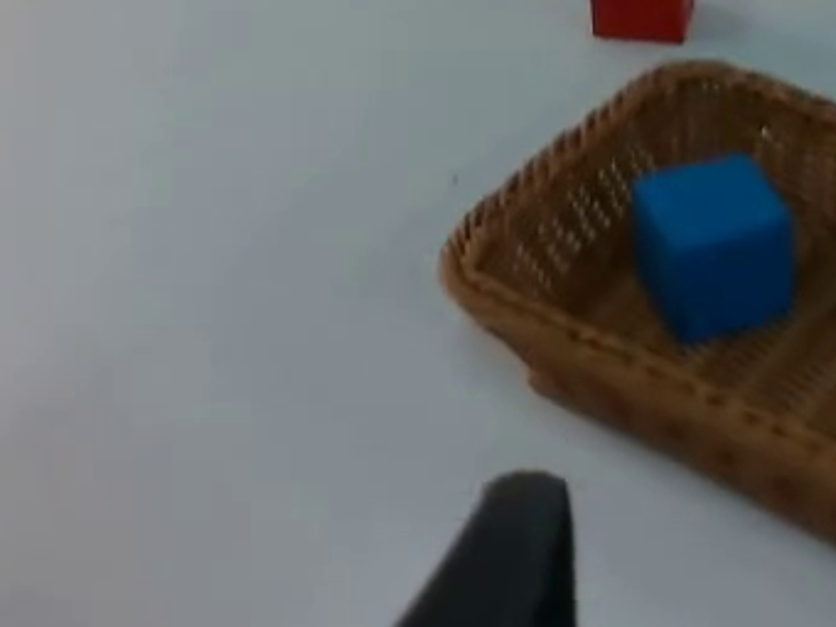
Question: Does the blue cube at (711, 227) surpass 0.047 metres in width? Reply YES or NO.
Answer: YES

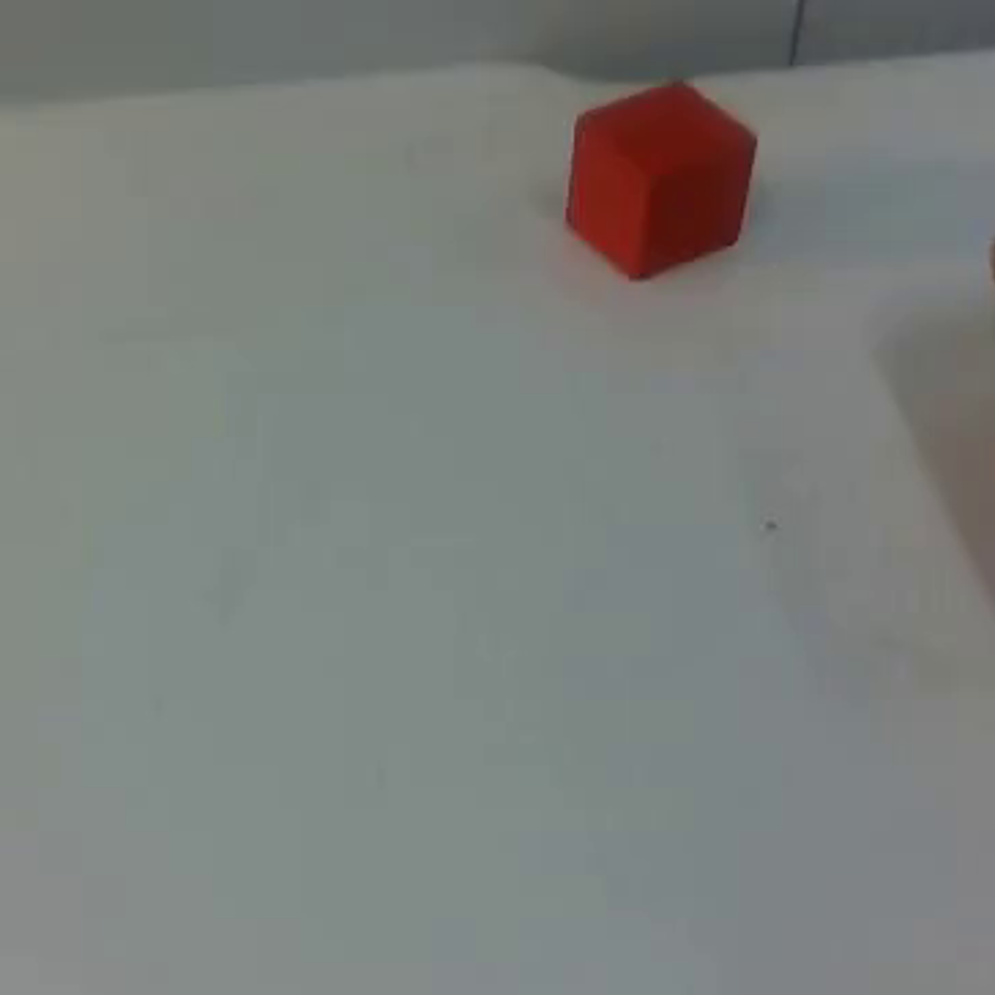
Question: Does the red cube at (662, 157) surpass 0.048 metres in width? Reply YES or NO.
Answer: YES

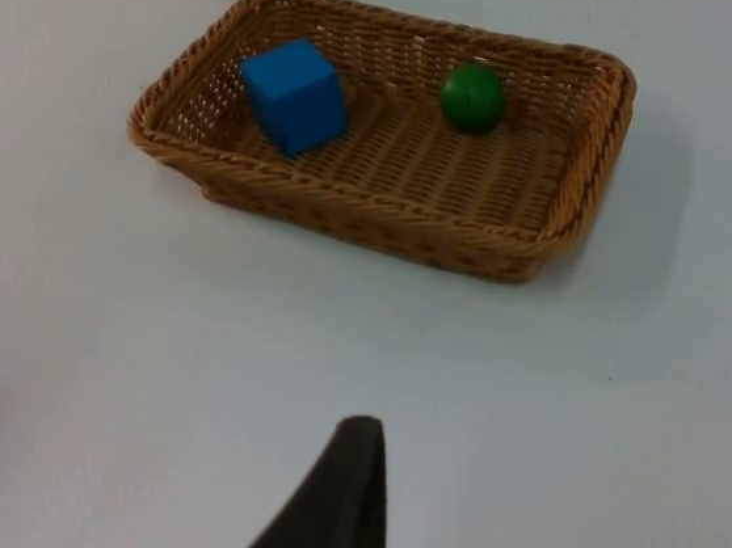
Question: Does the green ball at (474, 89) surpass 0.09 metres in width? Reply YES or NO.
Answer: NO

